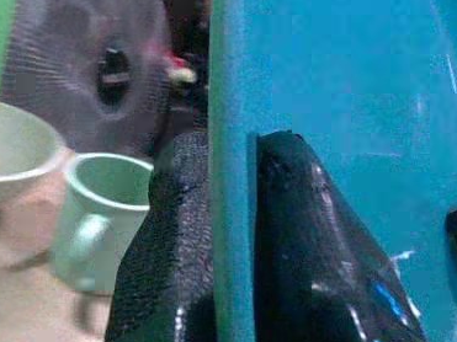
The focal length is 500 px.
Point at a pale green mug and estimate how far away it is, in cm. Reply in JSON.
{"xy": [88, 266], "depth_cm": 36.0}
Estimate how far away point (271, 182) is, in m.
0.071
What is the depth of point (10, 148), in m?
0.462
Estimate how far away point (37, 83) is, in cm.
71.9
